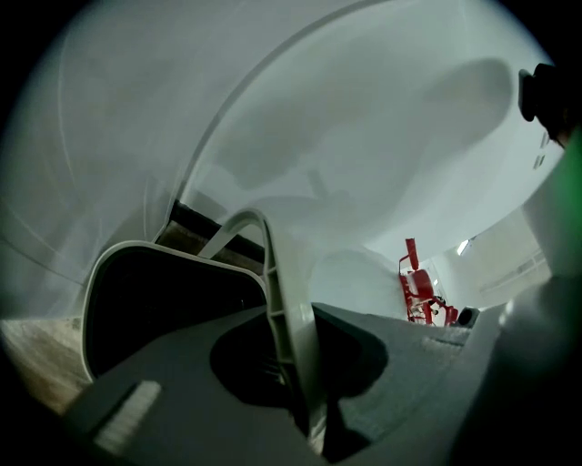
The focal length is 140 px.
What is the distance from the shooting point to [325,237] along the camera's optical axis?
0.412 meters

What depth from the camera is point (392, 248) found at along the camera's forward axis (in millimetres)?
465

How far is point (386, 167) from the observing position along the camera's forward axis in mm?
227

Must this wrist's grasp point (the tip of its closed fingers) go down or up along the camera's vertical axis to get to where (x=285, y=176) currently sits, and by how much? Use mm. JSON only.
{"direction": "up", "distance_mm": 168}

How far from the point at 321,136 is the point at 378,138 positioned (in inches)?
4.04

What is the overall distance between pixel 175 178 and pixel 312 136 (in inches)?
10.24

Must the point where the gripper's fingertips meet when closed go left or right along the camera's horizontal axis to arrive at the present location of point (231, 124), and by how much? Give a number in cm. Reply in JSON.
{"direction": "left", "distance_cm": 10.7}

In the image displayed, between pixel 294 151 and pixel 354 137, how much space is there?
10.6cm

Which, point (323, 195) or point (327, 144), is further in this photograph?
point (323, 195)

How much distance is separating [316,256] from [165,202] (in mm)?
473

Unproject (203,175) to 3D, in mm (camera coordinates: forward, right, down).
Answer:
(246, -189, -124)

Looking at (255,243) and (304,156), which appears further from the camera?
(255,243)

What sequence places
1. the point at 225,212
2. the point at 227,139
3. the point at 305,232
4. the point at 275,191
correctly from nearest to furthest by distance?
the point at 227,139 < the point at 275,191 < the point at 225,212 < the point at 305,232

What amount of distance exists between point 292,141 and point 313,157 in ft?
0.156

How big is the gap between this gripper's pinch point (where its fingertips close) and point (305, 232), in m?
0.293

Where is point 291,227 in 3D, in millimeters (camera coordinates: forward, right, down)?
(380, -4, -17)

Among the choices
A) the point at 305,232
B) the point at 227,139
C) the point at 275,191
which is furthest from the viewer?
the point at 305,232

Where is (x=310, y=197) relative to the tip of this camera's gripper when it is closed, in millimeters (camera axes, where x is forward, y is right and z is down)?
(188, 32, -136)

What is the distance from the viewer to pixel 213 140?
194 mm

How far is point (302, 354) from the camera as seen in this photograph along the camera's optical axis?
0.224 feet

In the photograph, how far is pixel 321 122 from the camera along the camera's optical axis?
0.584 feet

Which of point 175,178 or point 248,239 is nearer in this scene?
point 175,178

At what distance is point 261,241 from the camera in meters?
0.440

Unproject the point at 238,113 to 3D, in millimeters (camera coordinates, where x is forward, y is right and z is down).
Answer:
(163, -84, -187)

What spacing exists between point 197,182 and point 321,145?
267 mm

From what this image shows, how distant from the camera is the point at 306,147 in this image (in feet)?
0.700

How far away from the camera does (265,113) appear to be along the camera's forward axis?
0.547 ft
